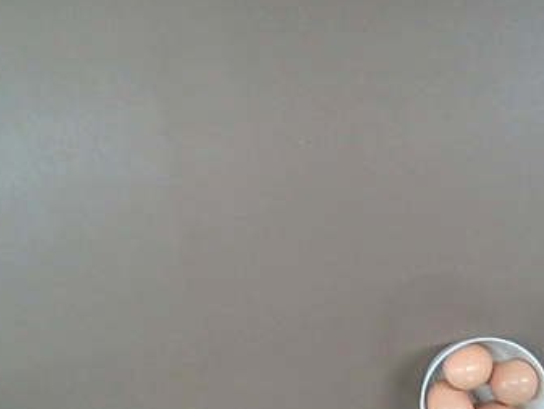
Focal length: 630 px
the point at (391, 383) camera depth:
585 millimeters
the point at (4, 322) distance from viewpoint:
605 millimeters
the point at (150, 325) camera distance:
597 millimeters
measured depth of the point at (108, 189):
598 millimeters
depth reading for the point at (525, 387):
526 millimeters
Euclidean the point at (225, 215)–the point at (391, 383):
226 millimeters
